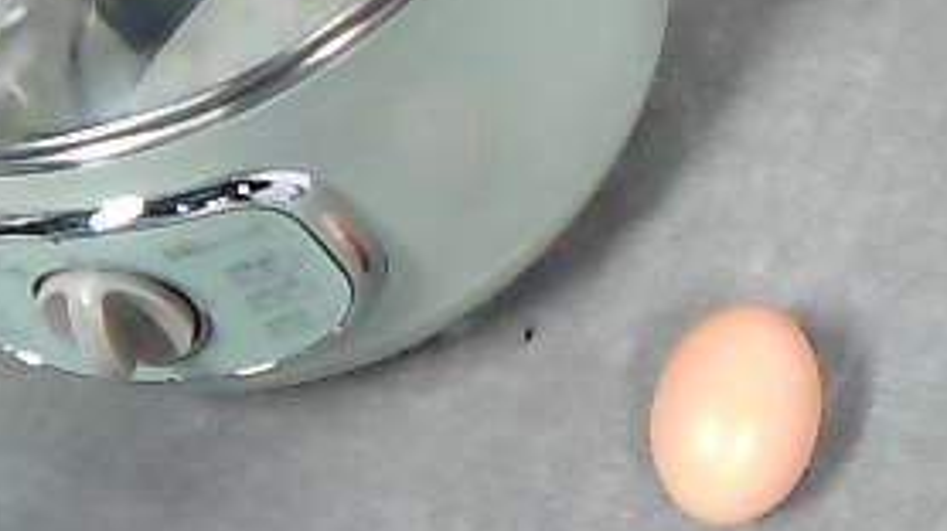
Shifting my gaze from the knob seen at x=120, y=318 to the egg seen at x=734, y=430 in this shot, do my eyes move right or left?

Right.

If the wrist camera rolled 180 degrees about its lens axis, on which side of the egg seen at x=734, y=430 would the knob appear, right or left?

Right.

